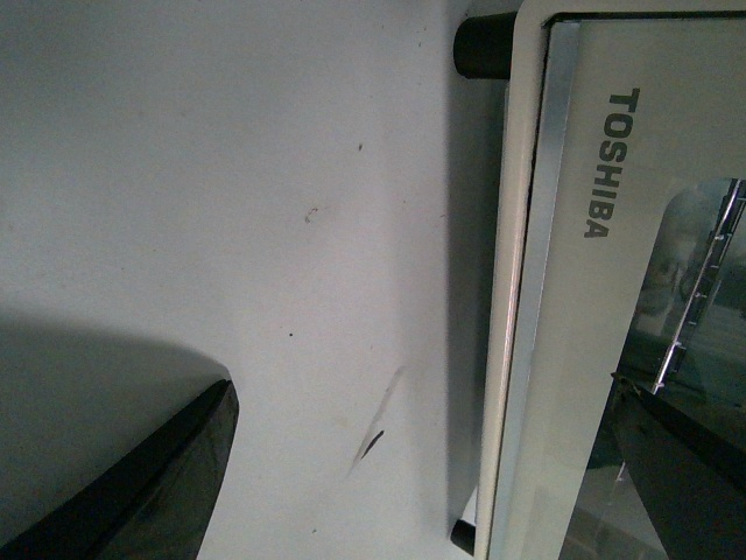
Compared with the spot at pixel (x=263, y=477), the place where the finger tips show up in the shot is higher.
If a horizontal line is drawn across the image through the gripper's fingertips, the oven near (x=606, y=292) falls above it.
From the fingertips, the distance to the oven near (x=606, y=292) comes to 67 mm.
